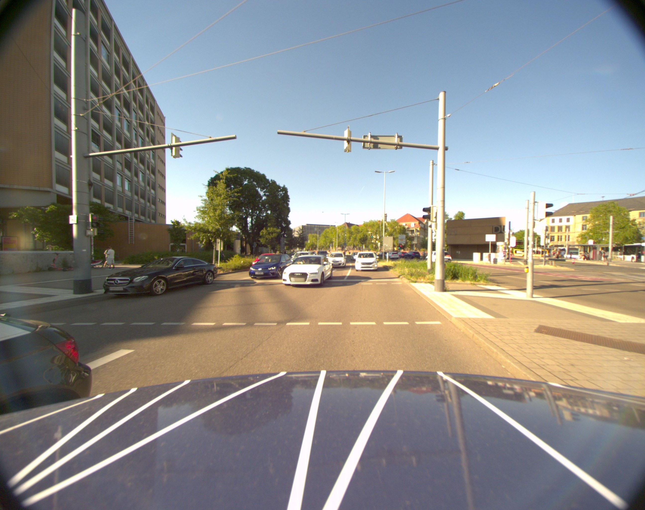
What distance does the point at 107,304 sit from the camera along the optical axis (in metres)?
7.68

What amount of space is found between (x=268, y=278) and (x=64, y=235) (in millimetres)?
25859

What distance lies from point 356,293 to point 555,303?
6460mm

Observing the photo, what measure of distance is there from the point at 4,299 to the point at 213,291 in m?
6.85

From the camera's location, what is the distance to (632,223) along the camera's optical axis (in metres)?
78.6

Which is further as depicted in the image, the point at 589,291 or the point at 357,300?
the point at 589,291

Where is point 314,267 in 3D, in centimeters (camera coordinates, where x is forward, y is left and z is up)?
(1046, 45, -46)

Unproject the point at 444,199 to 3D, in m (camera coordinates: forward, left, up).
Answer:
(8.11, -4.31, 2.09)

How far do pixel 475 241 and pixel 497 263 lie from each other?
17206 mm

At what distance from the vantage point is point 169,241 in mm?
31807

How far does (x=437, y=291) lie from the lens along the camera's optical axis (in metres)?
8.17

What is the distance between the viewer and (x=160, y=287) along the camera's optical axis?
28.3 ft

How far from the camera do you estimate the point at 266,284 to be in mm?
11775

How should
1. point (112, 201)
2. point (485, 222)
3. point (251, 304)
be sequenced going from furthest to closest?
point (485, 222) → point (112, 201) → point (251, 304)

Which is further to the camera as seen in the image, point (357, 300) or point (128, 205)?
point (128, 205)

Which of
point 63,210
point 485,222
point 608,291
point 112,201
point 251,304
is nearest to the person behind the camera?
point 251,304

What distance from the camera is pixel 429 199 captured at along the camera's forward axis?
14174 mm

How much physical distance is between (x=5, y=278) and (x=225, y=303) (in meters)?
14.4

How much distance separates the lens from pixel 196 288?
10982mm

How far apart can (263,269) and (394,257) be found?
3632 cm

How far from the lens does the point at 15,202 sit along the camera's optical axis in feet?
74.9

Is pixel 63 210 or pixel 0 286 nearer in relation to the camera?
pixel 0 286

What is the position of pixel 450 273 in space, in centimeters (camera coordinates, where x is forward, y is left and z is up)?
(1169, -656, -83)
